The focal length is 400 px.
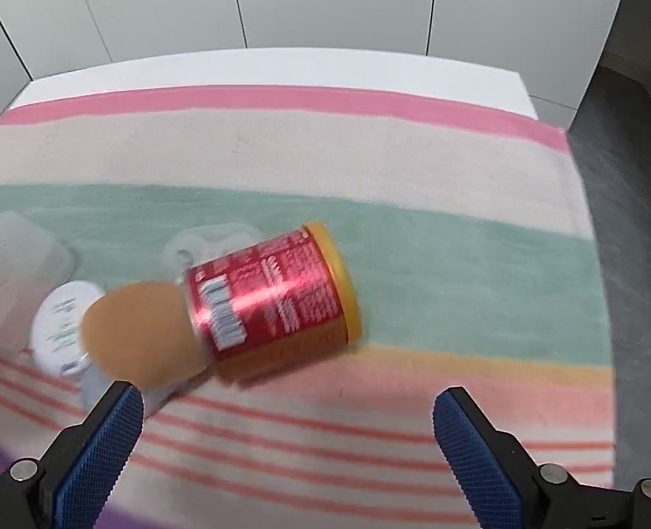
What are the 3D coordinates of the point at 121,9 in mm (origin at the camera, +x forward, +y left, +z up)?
(842, 545, 728)

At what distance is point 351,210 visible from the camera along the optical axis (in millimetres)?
232

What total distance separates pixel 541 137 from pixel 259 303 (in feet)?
0.838

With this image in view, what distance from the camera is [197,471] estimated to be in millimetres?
160

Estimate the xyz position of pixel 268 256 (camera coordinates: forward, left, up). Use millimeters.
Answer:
(156, 22, 3)

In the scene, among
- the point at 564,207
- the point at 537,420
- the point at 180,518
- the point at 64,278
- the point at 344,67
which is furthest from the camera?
the point at 344,67

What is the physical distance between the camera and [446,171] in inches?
9.73

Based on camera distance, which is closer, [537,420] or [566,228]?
[537,420]

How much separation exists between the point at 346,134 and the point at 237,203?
0.091 metres

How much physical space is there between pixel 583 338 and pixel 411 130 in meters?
0.177

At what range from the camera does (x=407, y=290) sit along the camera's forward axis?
20.6cm

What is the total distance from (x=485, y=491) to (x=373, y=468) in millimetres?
95

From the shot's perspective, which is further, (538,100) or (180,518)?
(538,100)

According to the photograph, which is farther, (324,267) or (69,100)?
(69,100)

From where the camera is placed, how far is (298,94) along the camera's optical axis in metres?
0.289

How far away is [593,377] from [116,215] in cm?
30.7

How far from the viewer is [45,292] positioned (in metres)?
0.197

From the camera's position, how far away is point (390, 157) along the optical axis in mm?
253

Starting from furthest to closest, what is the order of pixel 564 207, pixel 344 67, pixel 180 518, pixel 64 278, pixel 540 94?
pixel 540 94 → pixel 344 67 → pixel 564 207 → pixel 64 278 → pixel 180 518

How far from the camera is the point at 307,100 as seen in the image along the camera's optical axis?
0.286 m

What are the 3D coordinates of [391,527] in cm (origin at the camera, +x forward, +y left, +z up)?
(14.8, -3.2, -11.5)

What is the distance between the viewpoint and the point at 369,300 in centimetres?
20.4

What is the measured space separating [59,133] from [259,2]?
0.751 meters
